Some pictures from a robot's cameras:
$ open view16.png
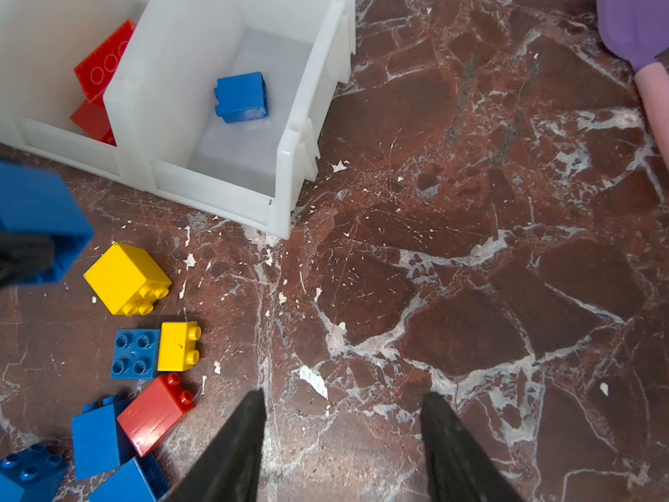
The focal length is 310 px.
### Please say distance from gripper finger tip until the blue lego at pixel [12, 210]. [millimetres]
141 millimeters

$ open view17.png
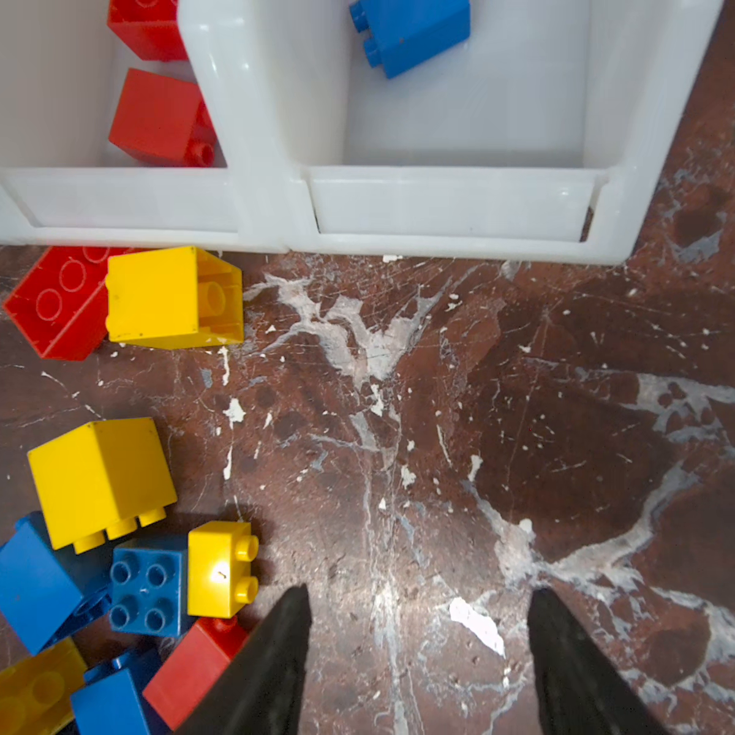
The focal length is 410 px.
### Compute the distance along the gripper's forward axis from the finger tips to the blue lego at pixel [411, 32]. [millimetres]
137 millimeters

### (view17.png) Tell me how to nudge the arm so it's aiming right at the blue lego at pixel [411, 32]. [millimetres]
3 millimeters to the left / 126 millimeters up

